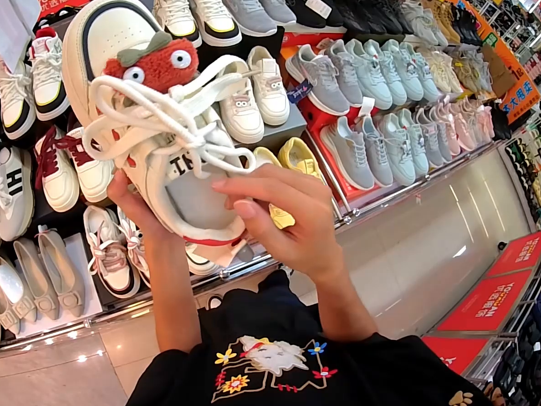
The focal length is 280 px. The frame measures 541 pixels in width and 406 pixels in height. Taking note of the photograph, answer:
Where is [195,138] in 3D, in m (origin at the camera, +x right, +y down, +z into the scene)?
(-0.044, -0.039, 0.161)

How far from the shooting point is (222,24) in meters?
0.577

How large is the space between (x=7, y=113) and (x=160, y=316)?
1.902 ft

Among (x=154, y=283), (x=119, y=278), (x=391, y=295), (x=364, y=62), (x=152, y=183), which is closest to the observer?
(x=152, y=183)

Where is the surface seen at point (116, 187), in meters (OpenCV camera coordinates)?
(-0.139, -0.016, 0.229)

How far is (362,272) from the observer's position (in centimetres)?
164.1

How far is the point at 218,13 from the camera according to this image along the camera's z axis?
578 mm

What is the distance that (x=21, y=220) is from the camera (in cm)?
45.2

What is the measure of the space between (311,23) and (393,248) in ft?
5.083

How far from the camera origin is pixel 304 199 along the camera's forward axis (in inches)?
7.84

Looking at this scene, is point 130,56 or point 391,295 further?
point 391,295

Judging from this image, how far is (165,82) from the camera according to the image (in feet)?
0.509

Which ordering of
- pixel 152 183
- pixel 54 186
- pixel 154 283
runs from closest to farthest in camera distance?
pixel 152 183 < pixel 154 283 < pixel 54 186

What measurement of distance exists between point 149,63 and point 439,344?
176.6cm

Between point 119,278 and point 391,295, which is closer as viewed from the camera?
point 119,278

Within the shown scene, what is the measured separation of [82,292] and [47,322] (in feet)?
0.498

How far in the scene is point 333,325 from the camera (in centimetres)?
34.2

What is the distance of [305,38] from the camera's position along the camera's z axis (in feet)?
2.703

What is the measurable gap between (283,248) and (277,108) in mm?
550

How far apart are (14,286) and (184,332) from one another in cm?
54.4

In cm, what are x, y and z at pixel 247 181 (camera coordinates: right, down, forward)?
(-1.6, -1.5, 19.7)

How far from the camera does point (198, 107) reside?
0.531 feet
